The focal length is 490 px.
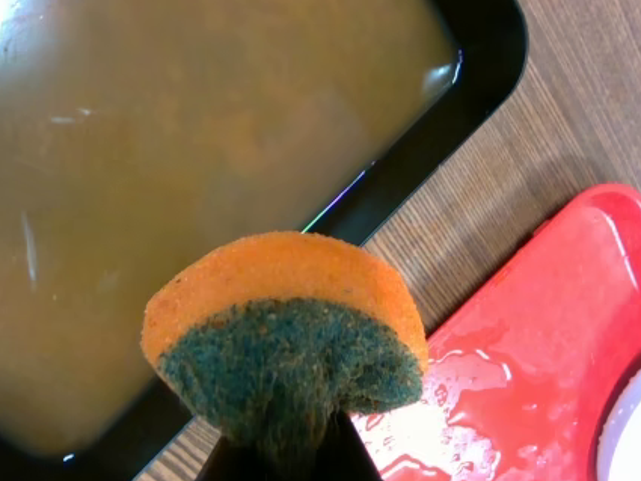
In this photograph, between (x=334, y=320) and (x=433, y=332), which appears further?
(x=433, y=332)

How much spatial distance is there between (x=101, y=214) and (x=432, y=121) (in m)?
0.146

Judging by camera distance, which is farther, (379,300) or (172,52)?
(172,52)

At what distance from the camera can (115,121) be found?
0.179 meters

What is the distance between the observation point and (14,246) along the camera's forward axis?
17.2 centimetres

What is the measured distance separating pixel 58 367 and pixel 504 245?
0.754ft

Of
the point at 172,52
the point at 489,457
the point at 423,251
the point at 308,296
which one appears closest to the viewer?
the point at 308,296

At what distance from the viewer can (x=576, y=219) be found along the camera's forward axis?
11.57 inches

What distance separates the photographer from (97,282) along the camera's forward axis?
0.613 feet

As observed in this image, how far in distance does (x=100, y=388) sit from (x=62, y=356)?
20 mm

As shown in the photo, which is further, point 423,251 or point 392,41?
point 423,251

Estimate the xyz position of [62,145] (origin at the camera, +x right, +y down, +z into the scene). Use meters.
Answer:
(-0.094, -0.035, 0.173)

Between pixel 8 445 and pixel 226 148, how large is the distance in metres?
0.145

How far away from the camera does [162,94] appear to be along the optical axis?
0.184 meters

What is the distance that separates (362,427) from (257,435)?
0.660 feet

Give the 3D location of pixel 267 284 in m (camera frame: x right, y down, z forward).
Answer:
(-0.008, 0.006, 0.071)

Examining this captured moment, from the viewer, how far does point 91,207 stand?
0.181 meters

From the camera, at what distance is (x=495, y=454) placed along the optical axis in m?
0.304

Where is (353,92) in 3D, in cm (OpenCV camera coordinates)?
(1.4, -6.5, 21.7)

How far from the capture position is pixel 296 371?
0.071m

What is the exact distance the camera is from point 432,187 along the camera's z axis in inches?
9.87

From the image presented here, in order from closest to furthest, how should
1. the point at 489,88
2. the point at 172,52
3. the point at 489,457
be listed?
1. the point at 172,52
2. the point at 489,88
3. the point at 489,457

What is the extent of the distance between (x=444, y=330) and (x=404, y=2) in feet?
0.542
